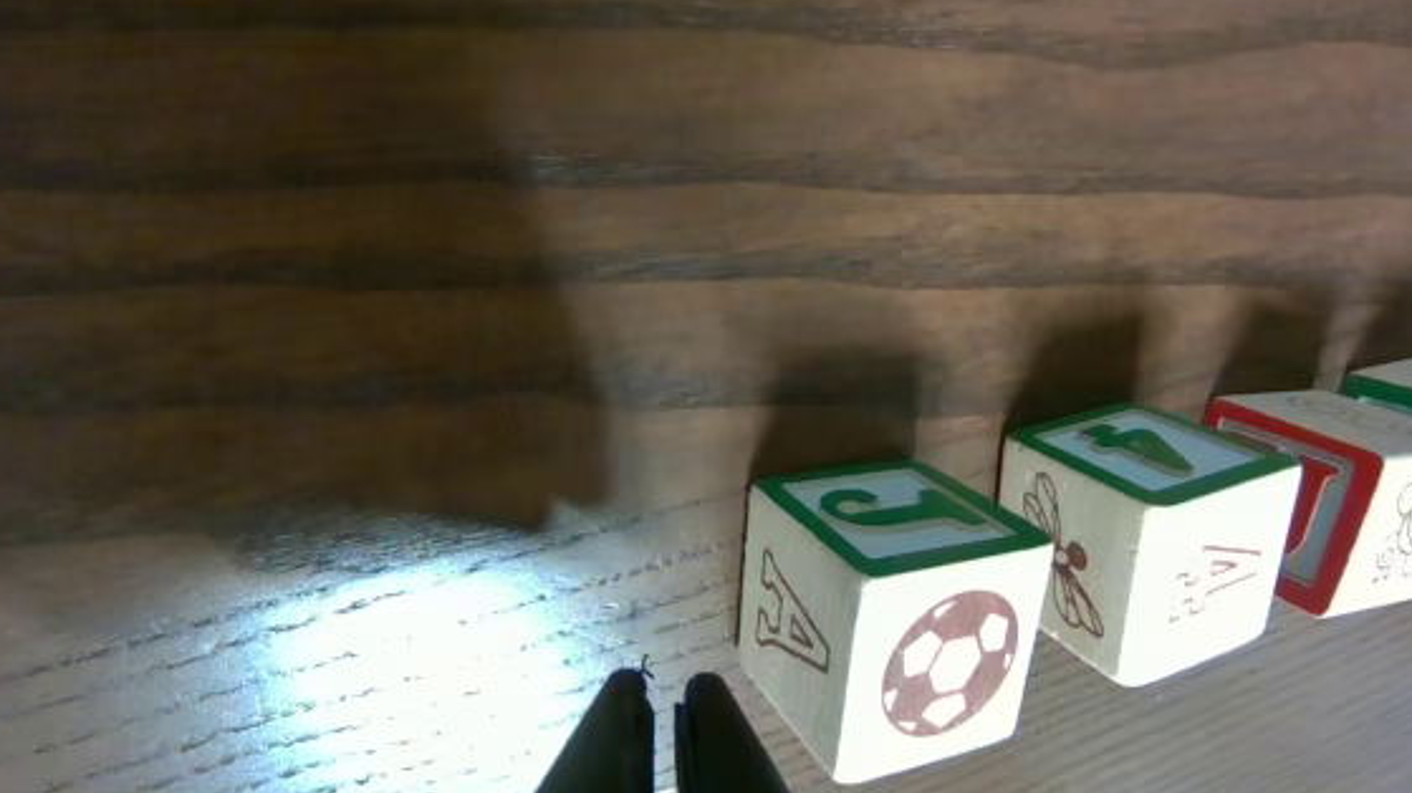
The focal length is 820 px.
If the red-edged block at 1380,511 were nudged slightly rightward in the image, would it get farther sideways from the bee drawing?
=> yes
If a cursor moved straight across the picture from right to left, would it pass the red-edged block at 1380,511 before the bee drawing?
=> yes
